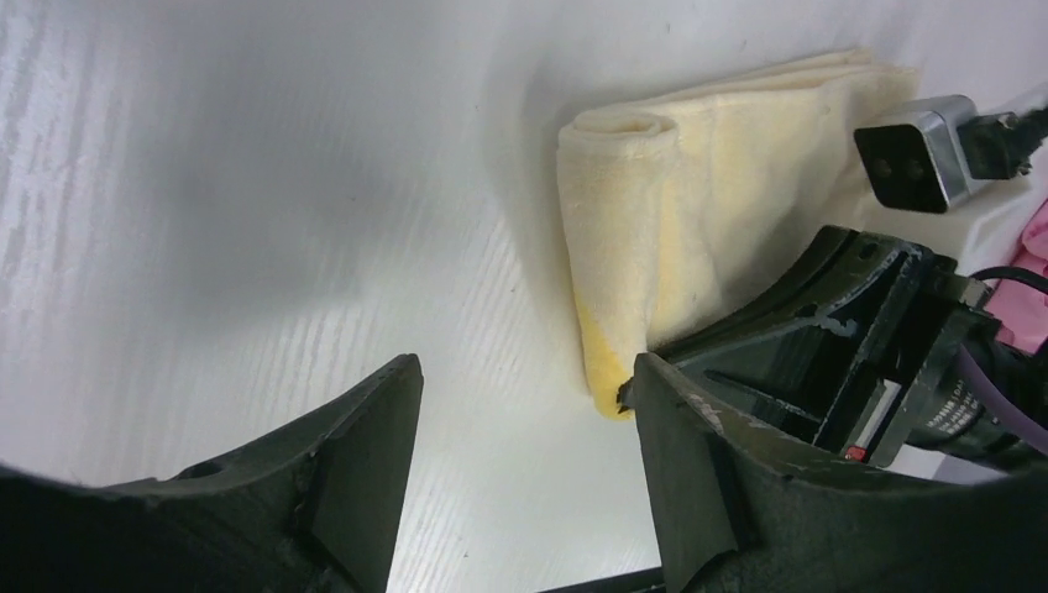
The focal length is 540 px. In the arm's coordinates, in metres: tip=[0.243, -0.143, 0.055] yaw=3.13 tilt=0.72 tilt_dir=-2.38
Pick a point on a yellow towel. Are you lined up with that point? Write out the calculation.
Yellow towel: at (707, 172)
Going straight down, the gripper lands at: (452, 305)
Offset right in the picture ~ 0.114 m
Offset up in the picture ~ 0.036 m
Picture right, in the arm's axes = (cos(yaw), sin(yaw)) = (cos(3.13), sin(3.13)) = (-1.000, 0.012)
Picture up, in the arm's axes = (-sin(yaw), cos(yaw)) = (-0.012, -1.000)
Move = offset right * picture right + offset up * picture up = 0.114 * (-1.000, 0.012) + 0.036 * (-0.012, -1.000) = (-0.114, -0.035) m
New position = tip + move = (0.243, -0.143) + (-0.114, -0.035) = (0.129, -0.178) m
Length of the move = sqrt((-0.114)**2 + (-0.035)**2) = 0.119 m
Lined up (within 0.02 m)? 0.119 >= 0.02, so no
